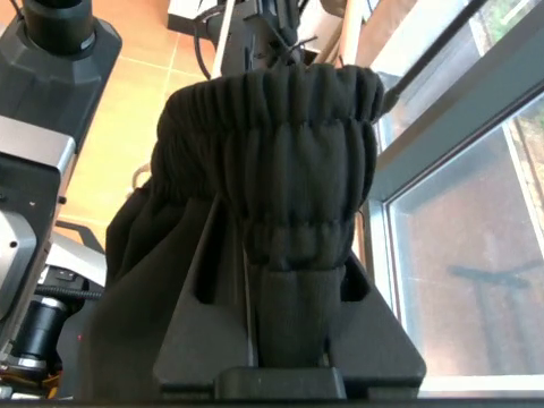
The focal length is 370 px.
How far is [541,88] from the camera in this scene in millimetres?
1035

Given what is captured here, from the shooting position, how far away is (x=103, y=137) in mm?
1363

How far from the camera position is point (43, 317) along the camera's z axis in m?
0.898

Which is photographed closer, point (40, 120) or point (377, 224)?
point (40, 120)

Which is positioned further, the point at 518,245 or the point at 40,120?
the point at 518,245

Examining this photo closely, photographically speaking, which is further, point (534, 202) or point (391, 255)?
point (391, 255)

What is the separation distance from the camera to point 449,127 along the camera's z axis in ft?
4.093

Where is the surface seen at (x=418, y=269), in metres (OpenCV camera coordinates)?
(0.550, 0.246, 1.429)

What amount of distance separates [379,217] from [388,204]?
88 mm

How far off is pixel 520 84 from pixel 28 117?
1203 millimetres

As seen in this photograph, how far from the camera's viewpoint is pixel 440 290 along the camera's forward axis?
4.274 feet

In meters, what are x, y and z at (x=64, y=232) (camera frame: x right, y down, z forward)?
(-0.619, 0.086, 1.021)

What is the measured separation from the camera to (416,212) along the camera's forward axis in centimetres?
150.6

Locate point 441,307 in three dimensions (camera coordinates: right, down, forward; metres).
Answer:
(0.567, 0.350, 1.278)

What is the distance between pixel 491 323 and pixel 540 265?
0.721 feet

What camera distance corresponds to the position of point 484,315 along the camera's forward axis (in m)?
1.102

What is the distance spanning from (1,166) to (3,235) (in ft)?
0.300

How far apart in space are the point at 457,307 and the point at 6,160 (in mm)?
1274

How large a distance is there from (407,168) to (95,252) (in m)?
1.155

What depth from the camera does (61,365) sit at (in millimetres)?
886

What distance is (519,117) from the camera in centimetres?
109.7

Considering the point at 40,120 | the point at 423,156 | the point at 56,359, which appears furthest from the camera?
the point at 423,156

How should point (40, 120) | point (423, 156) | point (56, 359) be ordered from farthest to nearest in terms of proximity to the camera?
point (423, 156), point (56, 359), point (40, 120)
